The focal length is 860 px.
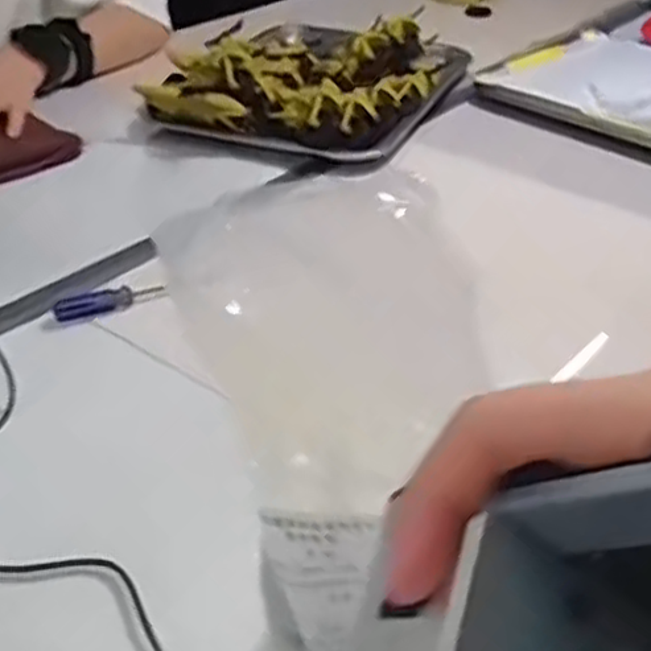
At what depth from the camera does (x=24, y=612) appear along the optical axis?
1.303 feet

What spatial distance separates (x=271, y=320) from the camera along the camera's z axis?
1.087 ft

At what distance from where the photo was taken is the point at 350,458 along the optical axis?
32.8cm

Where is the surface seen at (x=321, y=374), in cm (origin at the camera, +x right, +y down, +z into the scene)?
(-0.1, 1.9, 33.1)

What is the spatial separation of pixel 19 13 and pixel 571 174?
1.972 ft

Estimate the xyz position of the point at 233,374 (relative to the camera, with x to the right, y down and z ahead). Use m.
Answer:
(-0.035, 0.019, 0.335)

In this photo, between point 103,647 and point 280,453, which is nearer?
point 280,453

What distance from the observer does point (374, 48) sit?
0.863 metres

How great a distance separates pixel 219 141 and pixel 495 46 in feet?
1.706

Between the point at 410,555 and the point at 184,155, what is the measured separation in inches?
27.01

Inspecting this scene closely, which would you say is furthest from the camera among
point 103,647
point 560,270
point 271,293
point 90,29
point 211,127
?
point 90,29

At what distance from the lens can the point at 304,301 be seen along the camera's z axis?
1.086ft

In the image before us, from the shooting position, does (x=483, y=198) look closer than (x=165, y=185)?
Yes

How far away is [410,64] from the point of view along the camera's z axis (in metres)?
0.869

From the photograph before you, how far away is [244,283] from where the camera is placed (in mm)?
330

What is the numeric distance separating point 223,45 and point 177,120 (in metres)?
0.083

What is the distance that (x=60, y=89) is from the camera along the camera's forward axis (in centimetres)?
91.8

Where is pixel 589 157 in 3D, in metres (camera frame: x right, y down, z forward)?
(0.261, -0.166, 0.848)

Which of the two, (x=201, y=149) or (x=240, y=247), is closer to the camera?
(x=240, y=247)

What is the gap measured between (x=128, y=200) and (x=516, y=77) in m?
0.418

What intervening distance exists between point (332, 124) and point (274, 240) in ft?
1.543

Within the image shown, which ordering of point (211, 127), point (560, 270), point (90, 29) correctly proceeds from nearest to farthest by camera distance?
point (560, 270) < point (211, 127) < point (90, 29)

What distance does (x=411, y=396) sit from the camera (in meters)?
0.329
